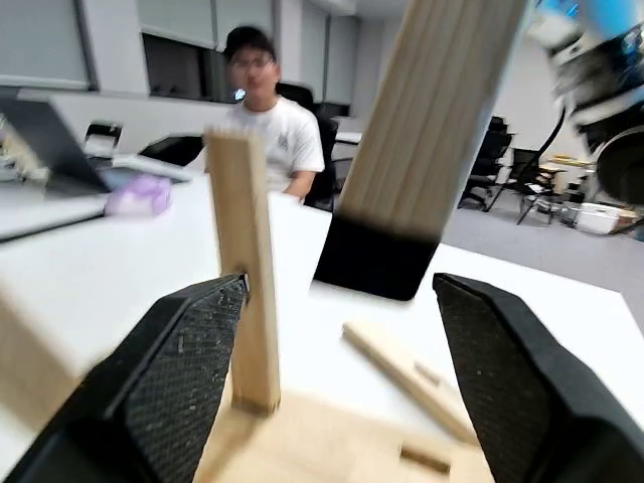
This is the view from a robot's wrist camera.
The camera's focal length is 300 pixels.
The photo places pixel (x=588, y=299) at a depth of 51.8 cm.
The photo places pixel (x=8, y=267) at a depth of 43.8 cm.
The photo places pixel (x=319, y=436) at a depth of 23.4 cm.
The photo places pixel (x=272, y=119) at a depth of 129.4 cm.
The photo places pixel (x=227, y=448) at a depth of 21.8 cm.
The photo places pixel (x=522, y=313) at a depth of 6.6 cm.
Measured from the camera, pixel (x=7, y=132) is 87.9 cm away.
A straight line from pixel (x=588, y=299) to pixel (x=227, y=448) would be 59.3 cm long.
